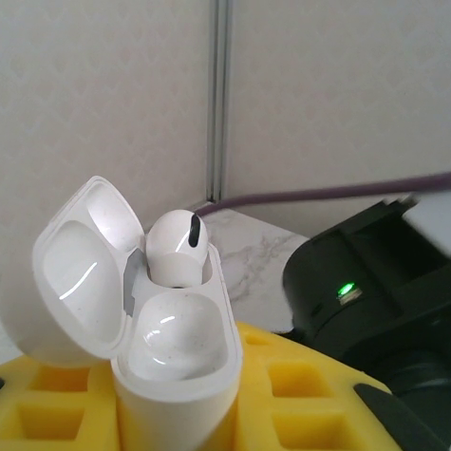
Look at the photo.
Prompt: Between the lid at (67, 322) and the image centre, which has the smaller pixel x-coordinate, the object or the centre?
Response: the object

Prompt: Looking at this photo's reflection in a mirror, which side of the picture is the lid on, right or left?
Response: right

